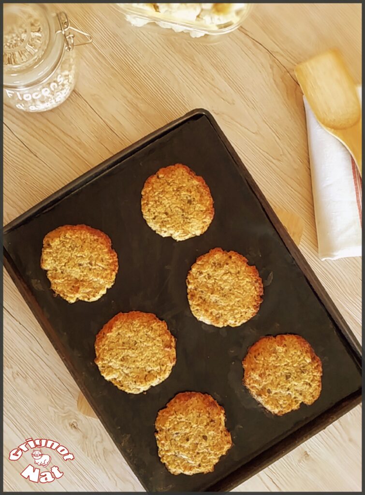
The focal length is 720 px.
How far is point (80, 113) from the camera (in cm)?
82.0
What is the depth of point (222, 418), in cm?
78.5
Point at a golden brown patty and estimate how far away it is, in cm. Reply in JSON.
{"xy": [192, 433], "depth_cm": 78.2}
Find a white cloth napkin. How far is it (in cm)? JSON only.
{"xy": [333, 192], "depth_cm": 81.5}
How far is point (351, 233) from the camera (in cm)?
81.1
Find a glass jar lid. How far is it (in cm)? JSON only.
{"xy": [35, 43], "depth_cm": 73.7}
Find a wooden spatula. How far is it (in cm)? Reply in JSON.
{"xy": [333, 99], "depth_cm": 81.0}
